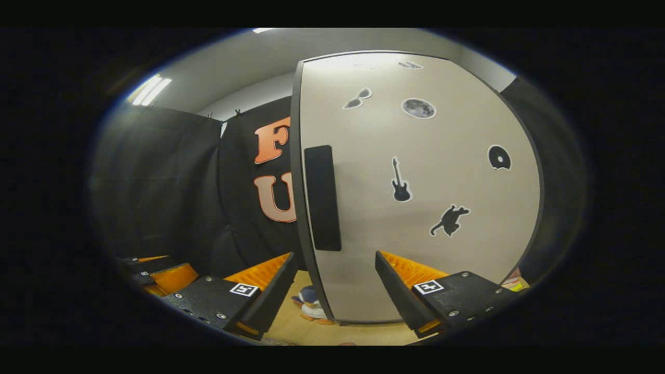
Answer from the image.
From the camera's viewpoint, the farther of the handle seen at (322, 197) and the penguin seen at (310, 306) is the penguin.
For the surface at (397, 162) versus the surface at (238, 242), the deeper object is the surface at (238, 242).
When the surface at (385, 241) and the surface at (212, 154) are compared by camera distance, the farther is the surface at (212, 154).
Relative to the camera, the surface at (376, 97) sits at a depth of 7.0 in.
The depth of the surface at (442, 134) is 6.2 in.
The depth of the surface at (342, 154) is 7.3 in.
